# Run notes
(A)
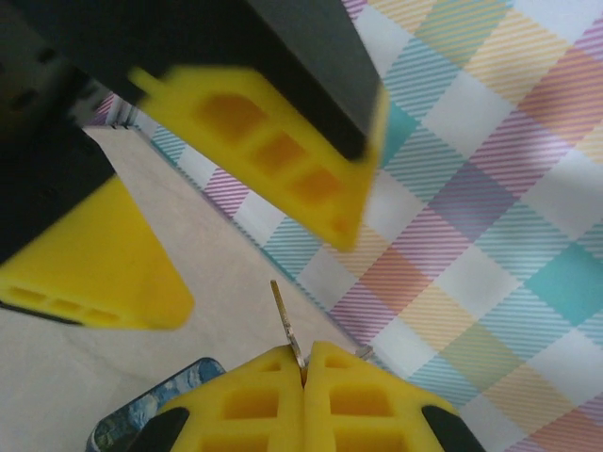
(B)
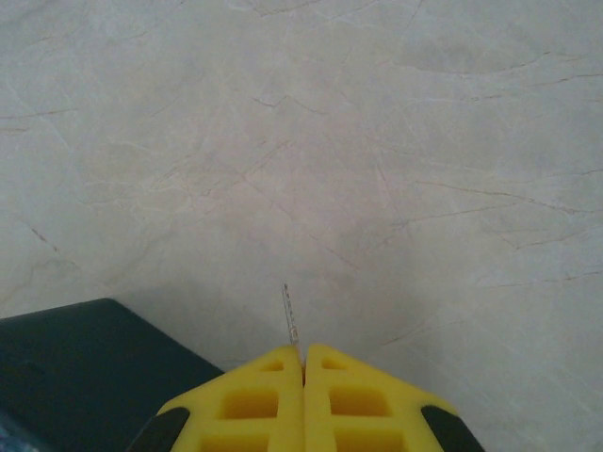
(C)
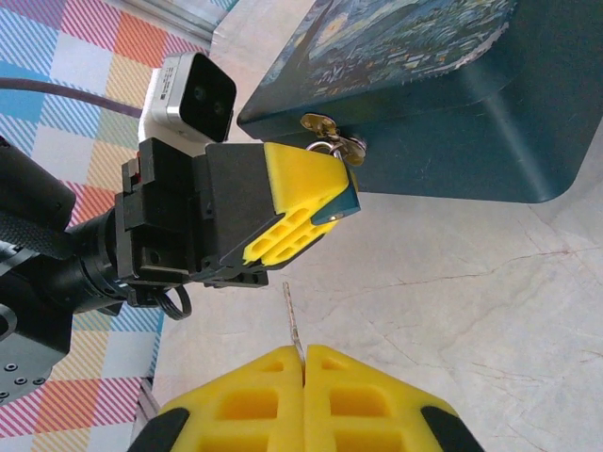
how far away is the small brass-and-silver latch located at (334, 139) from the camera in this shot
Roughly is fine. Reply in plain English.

The distance between the lens and the small brass-and-silver latch located at (334, 139) is 18 cm.

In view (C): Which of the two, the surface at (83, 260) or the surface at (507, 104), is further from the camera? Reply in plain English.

Between the surface at (507, 104) and the surface at (83, 260), the one that lies farther from the camera is the surface at (83, 260).

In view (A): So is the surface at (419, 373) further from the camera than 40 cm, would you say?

Yep

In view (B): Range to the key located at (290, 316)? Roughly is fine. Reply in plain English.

The key located at (290, 316) lies at roughly 15 cm from the camera.

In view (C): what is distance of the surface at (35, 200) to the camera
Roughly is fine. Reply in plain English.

By my estimate, the surface at (35, 200) is 19 cm from the camera.

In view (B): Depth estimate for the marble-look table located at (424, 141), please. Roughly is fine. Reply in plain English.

From the lens, the marble-look table located at (424, 141) is about 14 cm away.

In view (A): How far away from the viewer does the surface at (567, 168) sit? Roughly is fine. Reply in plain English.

Looking through the camera, the surface at (567, 168) is about 48 cm away.

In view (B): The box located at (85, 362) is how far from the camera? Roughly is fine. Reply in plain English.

From the lens, the box located at (85, 362) is about 11 cm away.

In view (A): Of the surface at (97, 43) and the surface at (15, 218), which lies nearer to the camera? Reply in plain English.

From the camera's viewpoint, the closer of the surface at (97, 43) and the surface at (15, 218) is the surface at (97, 43).

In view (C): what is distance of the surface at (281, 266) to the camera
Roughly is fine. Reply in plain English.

The photo places the surface at (281, 266) at a depth of 21 cm.

